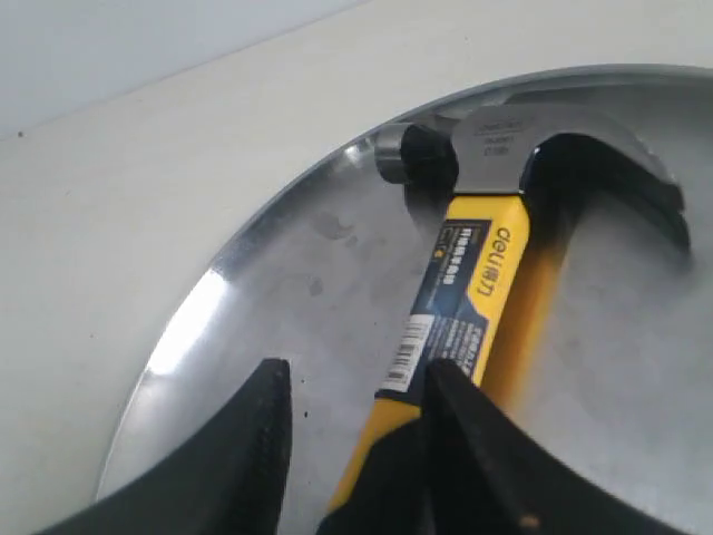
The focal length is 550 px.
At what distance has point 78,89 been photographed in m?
0.487

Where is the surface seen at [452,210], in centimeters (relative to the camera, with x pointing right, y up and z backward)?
(3.1, 1.1, -17.5)

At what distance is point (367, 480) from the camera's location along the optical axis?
0.127 m

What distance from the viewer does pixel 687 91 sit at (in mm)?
171

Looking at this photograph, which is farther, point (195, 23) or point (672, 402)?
point (195, 23)

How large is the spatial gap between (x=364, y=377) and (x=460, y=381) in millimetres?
81

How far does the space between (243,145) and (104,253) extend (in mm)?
105

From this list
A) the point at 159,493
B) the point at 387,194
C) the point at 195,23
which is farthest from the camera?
the point at 195,23

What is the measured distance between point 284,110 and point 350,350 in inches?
6.89

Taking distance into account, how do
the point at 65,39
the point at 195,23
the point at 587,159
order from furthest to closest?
the point at 65,39 → the point at 195,23 → the point at 587,159

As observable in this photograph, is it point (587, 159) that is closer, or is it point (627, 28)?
point (587, 159)

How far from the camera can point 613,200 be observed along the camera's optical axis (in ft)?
0.560

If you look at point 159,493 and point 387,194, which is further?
point 387,194

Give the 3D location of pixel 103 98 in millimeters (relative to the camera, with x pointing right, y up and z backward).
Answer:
(-222, 129, -489)

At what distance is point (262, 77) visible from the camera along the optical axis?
13.96 inches

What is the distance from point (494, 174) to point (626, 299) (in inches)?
2.13

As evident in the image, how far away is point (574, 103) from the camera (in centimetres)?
19.0

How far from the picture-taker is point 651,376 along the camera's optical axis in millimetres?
139

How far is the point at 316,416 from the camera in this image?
0.181 meters

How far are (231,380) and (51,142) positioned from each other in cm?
38.5

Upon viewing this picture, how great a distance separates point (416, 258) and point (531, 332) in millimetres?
51

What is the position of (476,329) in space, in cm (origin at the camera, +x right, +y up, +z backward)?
(3.3, -2.3, -14.9)

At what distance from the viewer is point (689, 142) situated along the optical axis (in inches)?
6.55
